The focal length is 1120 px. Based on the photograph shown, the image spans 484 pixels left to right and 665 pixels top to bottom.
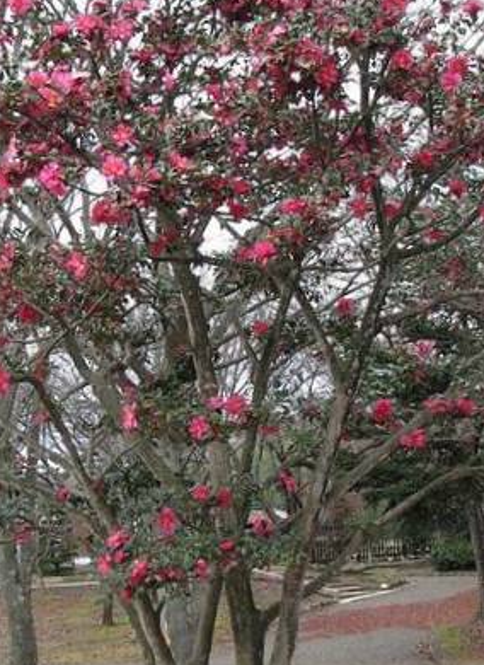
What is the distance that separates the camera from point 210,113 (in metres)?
4.46

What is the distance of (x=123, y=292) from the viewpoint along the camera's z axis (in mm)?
4689

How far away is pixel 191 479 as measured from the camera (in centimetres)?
539

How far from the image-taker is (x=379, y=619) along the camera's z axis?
821 inches

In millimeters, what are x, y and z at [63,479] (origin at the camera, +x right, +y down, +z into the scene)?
(-918, 759, 5693)

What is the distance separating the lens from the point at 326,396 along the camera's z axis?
6.61 meters

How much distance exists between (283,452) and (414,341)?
108 centimetres

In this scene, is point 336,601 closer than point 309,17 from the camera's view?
No

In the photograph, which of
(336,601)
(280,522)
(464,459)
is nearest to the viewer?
(280,522)

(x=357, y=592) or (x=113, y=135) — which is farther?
(x=357, y=592)

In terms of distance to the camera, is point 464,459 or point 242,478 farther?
point 464,459

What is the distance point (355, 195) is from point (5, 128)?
1.46 metres

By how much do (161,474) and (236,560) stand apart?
2.06ft

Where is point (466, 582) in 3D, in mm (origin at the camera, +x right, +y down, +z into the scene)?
(5506, 6122, 27090)

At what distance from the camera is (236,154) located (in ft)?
14.8

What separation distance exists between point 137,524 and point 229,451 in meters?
0.52

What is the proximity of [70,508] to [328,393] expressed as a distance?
9.19 ft

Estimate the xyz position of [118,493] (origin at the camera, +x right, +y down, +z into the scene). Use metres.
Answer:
(-0.59, 0.77, 5.27)

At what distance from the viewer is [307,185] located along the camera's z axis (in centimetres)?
461

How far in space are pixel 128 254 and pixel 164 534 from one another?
3.90ft

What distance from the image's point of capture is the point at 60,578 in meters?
33.5

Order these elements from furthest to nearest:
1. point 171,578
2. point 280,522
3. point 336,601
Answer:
point 336,601, point 280,522, point 171,578

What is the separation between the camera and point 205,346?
16.1 feet
